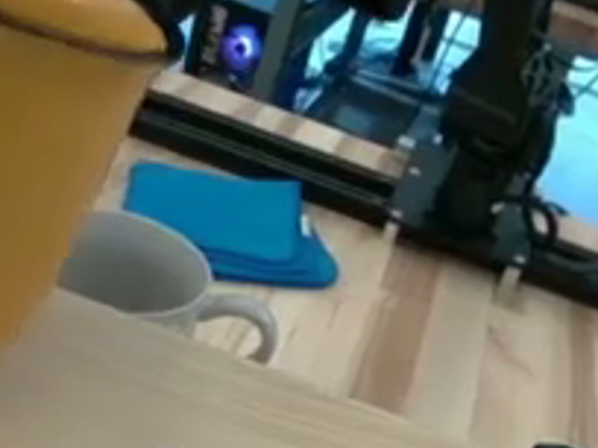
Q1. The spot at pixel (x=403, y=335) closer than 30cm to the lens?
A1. no

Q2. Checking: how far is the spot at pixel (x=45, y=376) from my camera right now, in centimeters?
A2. 31.0cm

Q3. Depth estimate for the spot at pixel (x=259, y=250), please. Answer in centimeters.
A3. 71.0cm

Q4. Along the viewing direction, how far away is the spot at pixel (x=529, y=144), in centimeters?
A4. 80.7cm

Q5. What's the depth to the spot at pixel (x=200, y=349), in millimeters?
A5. 348mm

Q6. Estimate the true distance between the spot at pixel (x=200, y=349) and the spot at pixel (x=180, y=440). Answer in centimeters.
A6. 5.3cm

